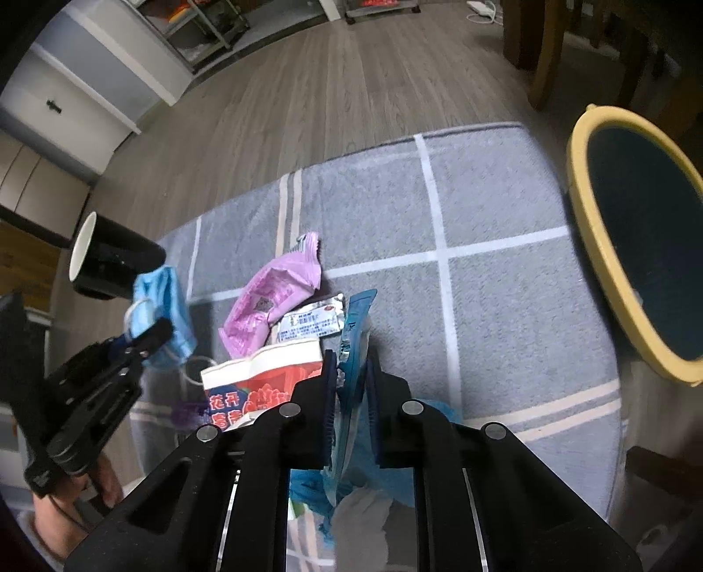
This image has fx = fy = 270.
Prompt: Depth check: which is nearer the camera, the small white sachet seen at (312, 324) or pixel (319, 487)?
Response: pixel (319, 487)

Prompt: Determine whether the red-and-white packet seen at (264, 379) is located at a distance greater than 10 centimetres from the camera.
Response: Yes

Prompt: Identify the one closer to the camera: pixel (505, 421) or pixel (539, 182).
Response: pixel (505, 421)

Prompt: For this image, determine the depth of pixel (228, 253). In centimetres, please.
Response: 24.4

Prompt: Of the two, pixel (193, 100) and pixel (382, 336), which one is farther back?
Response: pixel (193, 100)

